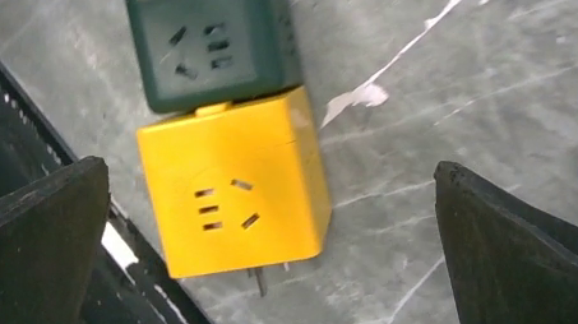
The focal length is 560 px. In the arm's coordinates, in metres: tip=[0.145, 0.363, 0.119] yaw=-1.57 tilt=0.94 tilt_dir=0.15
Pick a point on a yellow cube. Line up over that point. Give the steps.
Yellow cube: at (230, 156)
Where the gripper would land: (306, 161)
Offset right in the image: about -0.026 m
Offset up in the image: about 0.002 m
Image right, in the arm's axes = (cos(yaw), sin(yaw)) = (cos(-1.57), sin(-1.57)) = (0.001, -1.000)
Image up, in the arm's axes = (-sin(yaw), cos(yaw)) = (1.000, 0.001)
Move = offset right * image right + offset up * image up = -0.026 * (0.001, -1.000) + 0.002 * (1.000, 0.001) = (0.002, 0.026) m
Target = tip + move = (0.145, 0.363) + (0.002, 0.026) = (0.147, 0.389) m
Distance to move = sqrt(0.002^2 + 0.026^2) = 0.026 m
Lined up before the move (within 0.02 m)? 0.026 >= 0.02, so no
